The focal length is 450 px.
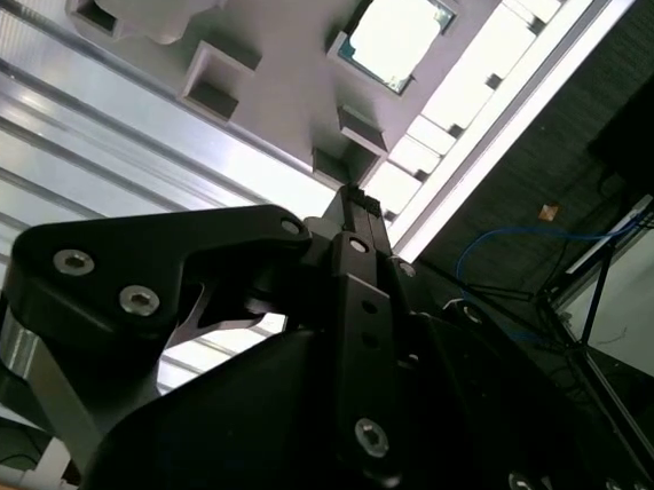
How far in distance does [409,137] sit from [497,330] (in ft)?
0.74

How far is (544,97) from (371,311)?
275 millimetres

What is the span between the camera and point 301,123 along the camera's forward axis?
309 mm

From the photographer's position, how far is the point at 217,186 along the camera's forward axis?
33.9 cm

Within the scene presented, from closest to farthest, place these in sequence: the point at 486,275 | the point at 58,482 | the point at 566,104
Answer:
the point at 58,482 → the point at 566,104 → the point at 486,275

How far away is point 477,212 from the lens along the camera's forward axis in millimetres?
1228

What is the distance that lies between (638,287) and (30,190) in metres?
1.40

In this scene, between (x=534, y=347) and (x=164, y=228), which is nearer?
(x=164, y=228)

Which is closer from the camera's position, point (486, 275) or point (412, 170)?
point (412, 170)

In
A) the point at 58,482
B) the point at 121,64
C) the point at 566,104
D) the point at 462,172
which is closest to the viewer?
the point at 121,64

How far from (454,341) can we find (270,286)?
46mm

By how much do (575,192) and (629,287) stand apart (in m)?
0.30

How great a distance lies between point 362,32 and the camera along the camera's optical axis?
267 mm

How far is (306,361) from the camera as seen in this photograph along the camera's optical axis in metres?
0.08

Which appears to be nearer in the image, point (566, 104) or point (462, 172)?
point (462, 172)

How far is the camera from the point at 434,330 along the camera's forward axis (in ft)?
0.33

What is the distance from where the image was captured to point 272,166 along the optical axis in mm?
332

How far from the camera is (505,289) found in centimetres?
137.3

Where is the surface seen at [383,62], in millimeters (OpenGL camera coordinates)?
(34, 111, -276)

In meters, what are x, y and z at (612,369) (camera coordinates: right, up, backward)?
(0.928, -0.405, -1.481)

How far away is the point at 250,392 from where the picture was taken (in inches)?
2.82

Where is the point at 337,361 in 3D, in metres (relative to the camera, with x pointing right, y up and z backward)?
(0.002, -0.020, -0.077)

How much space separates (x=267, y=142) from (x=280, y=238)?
0.740 ft
